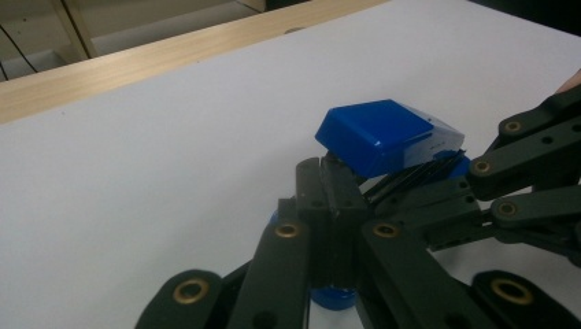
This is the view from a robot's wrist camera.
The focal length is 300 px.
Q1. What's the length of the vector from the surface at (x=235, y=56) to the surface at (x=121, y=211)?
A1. 176 mm.

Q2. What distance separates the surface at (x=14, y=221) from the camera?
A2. 151 mm.

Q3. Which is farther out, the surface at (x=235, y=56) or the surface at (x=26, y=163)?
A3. The surface at (x=235, y=56).

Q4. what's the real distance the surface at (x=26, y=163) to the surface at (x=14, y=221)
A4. 42 mm.

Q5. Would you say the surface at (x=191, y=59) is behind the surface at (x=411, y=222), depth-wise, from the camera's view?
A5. Yes.

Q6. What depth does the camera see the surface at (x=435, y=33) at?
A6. 337 mm.

